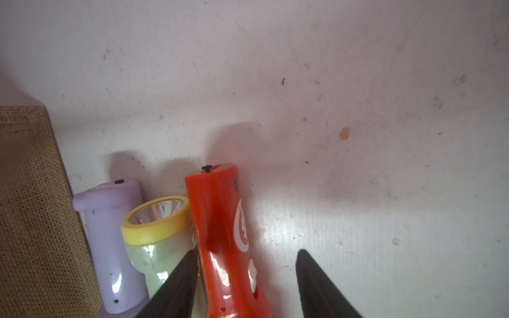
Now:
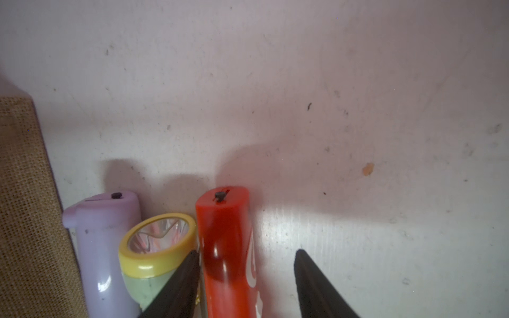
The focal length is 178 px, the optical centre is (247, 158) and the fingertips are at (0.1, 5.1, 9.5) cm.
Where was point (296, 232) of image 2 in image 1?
[284, 203]
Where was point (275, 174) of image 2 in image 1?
[259, 148]
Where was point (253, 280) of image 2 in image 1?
[243, 246]
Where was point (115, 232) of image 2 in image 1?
[119, 211]
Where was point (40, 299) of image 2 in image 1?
[59, 287]
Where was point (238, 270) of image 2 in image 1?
[228, 235]
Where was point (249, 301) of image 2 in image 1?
[241, 266]
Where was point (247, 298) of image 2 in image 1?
[238, 263]
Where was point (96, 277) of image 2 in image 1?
[104, 255]
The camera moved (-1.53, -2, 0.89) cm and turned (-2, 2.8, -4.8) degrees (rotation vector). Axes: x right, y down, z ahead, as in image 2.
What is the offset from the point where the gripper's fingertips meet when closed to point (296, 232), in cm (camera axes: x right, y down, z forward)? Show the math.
Same point in image 1: (284, 203)
Lens distortion: small
Corrected for the turn = (284, 203) rotated by (2, -2.8, 4.8) degrees = (271, 199)
Disparity in y = 199 - 232 = -33 px
Pixels from centre = 199 - 158 = 41 px
Depth = (focal length × move down - pixels from centre × move ahead) / disparity = (178 × (-2) - 41 × 0.89) / (-33) = (-356 - 36.49) / (-33) = -392.49 / (-33) = 11.9 cm
Right of the camera ≈ 3.2 cm
Down from the camera ≈ 4.6 cm
From the fingertips = (right, down, depth) - fingertips = (3.2, 4.6, 11.9) - (0.1, 5.1, 9.5) = (3.1, -0.5, 2.4) cm
Would closing now pinch that exact spot? no
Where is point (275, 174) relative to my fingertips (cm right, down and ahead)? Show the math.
Same point in image 1: (259, 148)
Lens distortion: small, but non-square pixels can throw off triangulation
Estimated depth ≈ 11.7 cm
Right of the camera ≈ 1.8 cm
Down from the camera ≈ 0.9 cm
From the fingertips = (right, down, depth) - fingertips = (1.8, 0.9, 11.7) - (0.1, 5.1, 9.5) = (1.7, -4.2, 2.2) cm
Would closing now pinch that exact spot? no
